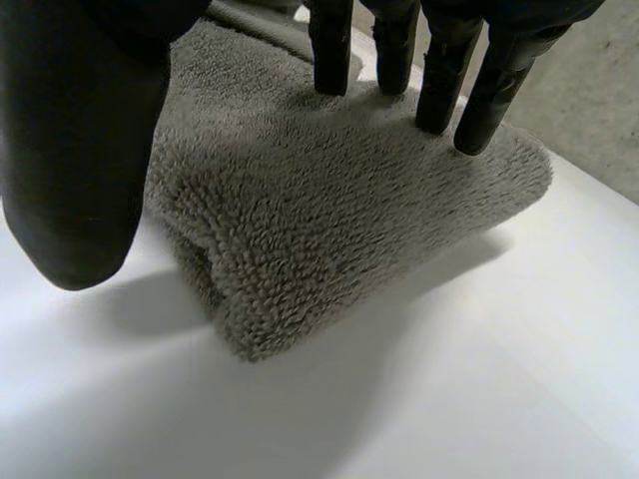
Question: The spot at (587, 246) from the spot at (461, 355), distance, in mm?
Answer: 213 mm

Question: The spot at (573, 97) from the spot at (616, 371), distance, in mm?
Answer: 535 mm

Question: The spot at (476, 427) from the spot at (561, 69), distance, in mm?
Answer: 628 mm

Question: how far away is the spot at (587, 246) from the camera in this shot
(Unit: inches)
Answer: 12.0 in

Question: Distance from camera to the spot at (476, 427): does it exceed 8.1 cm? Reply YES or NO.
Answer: YES

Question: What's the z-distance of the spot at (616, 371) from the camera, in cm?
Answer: 18.9 cm

